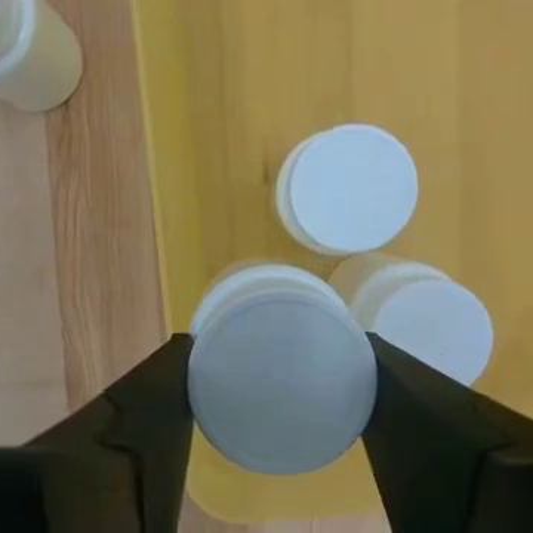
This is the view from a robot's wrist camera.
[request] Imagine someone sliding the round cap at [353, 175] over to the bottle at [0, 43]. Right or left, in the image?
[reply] Left
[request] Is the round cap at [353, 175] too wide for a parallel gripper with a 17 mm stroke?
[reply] Yes
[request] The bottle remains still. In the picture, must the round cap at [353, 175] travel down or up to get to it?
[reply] Up
